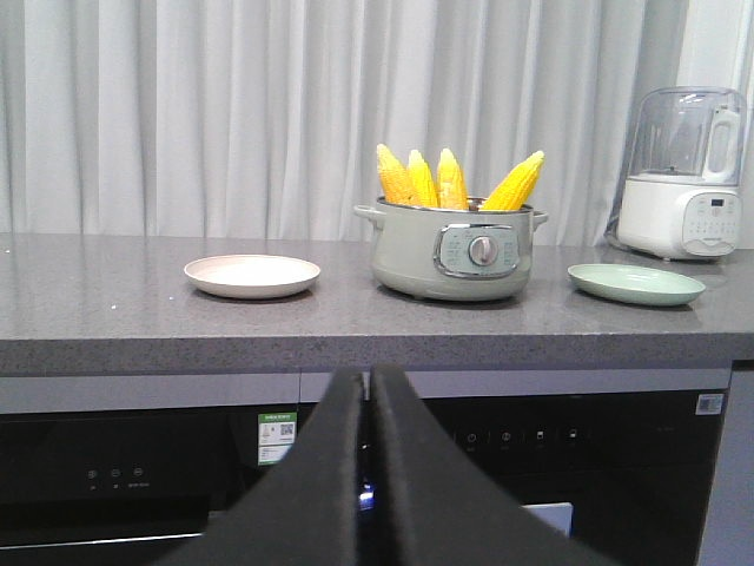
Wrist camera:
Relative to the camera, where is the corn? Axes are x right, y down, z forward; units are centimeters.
(22.4, -9.6, 87.8)
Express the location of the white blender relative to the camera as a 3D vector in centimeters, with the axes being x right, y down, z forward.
(65.0, -11.1, 119.9)
